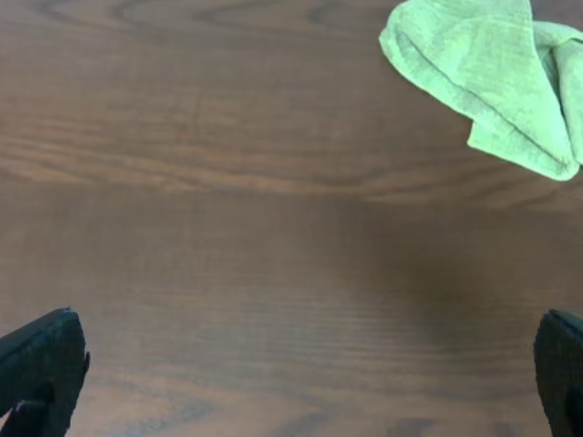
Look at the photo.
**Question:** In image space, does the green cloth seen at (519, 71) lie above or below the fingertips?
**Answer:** Above.

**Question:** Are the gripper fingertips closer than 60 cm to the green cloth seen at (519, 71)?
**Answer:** Yes.

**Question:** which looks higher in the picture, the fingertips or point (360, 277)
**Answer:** Point (360, 277).

